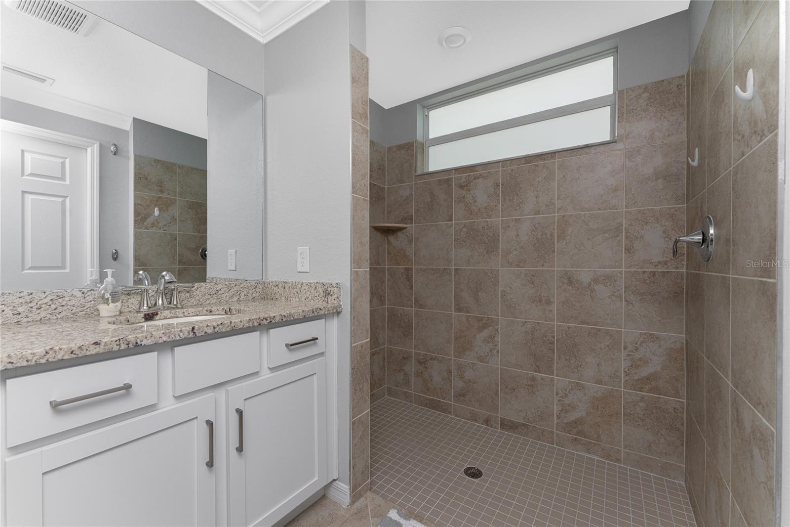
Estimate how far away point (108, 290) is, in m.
1.061
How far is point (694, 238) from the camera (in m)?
1.185
